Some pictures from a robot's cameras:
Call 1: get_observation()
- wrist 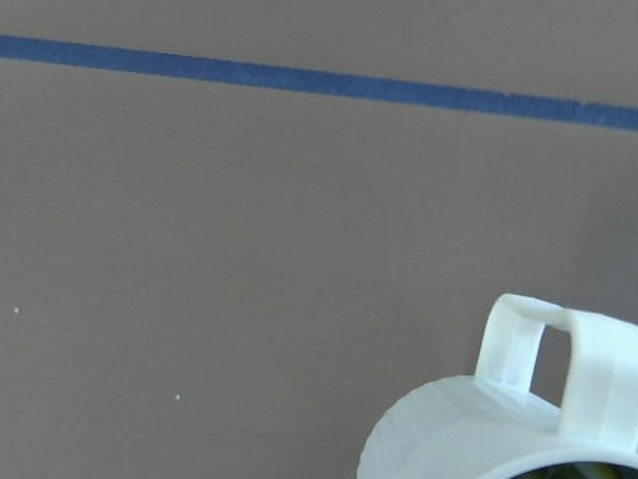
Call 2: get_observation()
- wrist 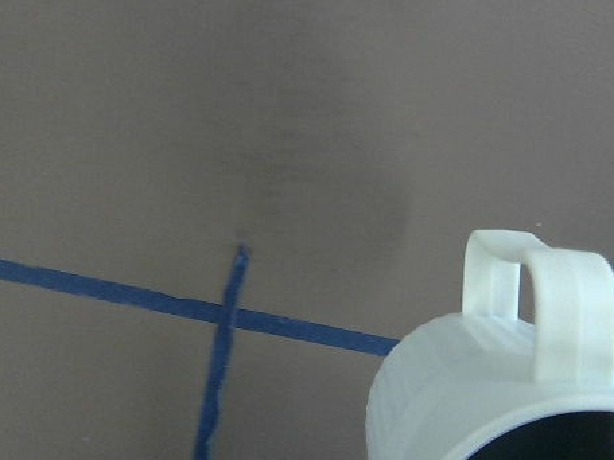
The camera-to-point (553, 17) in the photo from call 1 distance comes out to 29 cm.
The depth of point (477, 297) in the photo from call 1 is 29 cm.
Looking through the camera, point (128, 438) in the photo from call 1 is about 29 cm away.
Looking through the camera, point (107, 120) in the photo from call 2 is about 32 cm away.
